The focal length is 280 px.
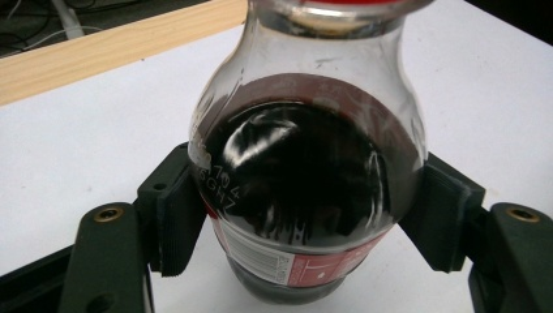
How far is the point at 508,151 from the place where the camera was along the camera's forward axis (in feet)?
0.749

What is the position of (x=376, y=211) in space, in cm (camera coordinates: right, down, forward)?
(2.6, 1.4, 7.4)

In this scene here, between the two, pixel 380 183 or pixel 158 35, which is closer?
pixel 380 183

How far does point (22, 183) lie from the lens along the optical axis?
183 mm

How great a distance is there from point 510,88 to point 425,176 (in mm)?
270

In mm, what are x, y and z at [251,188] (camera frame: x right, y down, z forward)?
(-6, 8, 71)

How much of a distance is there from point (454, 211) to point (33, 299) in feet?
0.340

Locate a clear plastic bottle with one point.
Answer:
(305,183)

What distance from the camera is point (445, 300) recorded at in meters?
0.162

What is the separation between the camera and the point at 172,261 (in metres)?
0.079

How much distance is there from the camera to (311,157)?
0.068 meters

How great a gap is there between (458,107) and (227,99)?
0.253 meters

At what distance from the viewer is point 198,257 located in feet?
0.543

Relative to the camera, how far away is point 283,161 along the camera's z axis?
69 mm

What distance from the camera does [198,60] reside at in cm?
26.4

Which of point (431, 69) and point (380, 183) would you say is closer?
point (380, 183)

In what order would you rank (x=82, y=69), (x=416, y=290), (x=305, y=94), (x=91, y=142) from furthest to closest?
1. (x=82, y=69)
2. (x=91, y=142)
3. (x=416, y=290)
4. (x=305, y=94)

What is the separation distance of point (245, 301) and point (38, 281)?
0.361 feet
